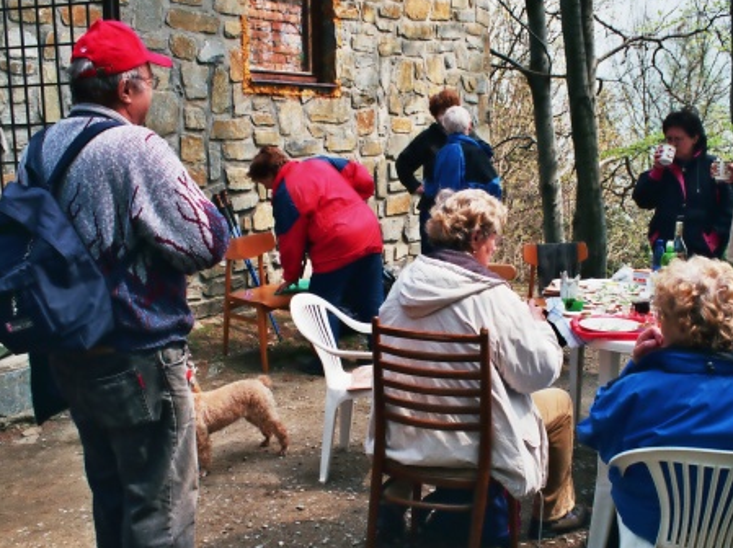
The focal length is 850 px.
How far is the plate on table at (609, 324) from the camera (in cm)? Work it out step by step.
Edge pixels: (578, 323), (641, 323)
Actual span ≈ 24.0 cm
Apparent span = 641 − 578 = 63 px
Distance = focal length × actual span / apparent span = 850 × 24.0 / 63 = 323.8 cm
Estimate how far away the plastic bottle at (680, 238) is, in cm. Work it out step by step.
Edge pixels: (679, 217), (683, 258)
Actual span ≈ 19.6 cm
Apparent span = √((683 − 679)² + (258 − 217)²) = 41 px
Distance = focal length × actual span / apparent span = 850 × 19.6 / 41 = 406.3 cm
